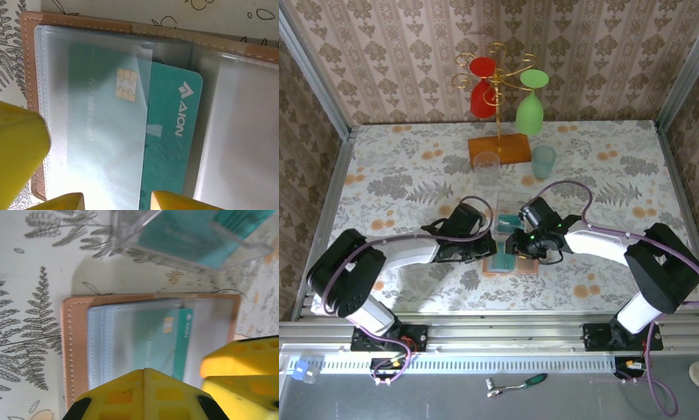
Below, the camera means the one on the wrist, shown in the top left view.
which nearer the point at <61, 187> or the teal credit card seen at <170, 131>: The teal credit card seen at <170, 131>
the point at <251, 30> camera distance: 92 millimeters
depth at the point at <182, 21>: 102 millimeters
the point at <26, 77> depth value: 145 millimeters
